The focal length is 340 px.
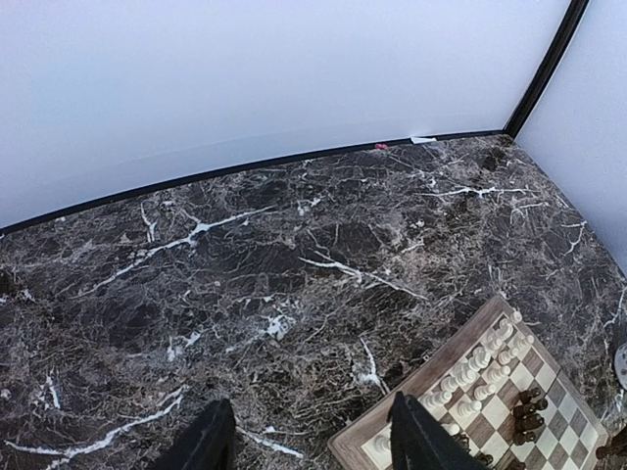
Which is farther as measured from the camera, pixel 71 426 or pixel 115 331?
pixel 115 331

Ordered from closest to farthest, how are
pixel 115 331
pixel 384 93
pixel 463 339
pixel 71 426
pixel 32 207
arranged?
pixel 71 426, pixel 115 331, pixel 463 339, pixel 32 207, pixel 384 93

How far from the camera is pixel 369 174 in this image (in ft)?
1.735

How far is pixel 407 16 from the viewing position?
41.4cm

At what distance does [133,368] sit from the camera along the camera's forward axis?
302 millimetres

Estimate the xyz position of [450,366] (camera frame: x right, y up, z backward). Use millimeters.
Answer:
(158, -142, -325)

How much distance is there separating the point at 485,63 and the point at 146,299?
0.715 meters

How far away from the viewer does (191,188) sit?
0.459 meters

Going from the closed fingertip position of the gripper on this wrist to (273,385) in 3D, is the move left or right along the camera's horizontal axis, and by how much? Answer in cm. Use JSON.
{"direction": "left", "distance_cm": 3.4}

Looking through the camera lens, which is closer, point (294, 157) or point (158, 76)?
point (158, 76)

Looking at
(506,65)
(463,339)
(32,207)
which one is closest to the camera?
(463,339)

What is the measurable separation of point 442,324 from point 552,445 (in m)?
0.217

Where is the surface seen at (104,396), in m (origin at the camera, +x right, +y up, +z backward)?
(-0.207, -0.165, -0.278)

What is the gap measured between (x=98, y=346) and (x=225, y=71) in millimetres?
363

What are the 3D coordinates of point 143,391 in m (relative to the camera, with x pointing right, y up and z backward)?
(-0.164, -0.157, -0.290)

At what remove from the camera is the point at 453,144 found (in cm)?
63.1

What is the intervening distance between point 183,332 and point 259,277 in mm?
109

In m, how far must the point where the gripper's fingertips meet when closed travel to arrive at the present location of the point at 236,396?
0.248

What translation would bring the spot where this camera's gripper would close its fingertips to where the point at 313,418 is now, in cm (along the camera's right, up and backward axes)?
(0.5, -12.7, -21.0)

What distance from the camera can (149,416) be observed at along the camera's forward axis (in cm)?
27.6

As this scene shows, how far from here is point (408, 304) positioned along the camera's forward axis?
0.395 meters

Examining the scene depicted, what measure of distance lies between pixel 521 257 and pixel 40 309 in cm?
69.6

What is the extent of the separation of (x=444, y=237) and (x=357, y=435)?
0.312 metres

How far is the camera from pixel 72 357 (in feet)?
0.959

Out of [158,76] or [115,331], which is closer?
[115,331]

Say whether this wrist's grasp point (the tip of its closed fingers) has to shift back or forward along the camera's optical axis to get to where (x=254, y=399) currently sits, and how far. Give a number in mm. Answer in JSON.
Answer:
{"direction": "forward", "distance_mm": 214}

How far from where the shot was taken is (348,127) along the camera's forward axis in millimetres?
559
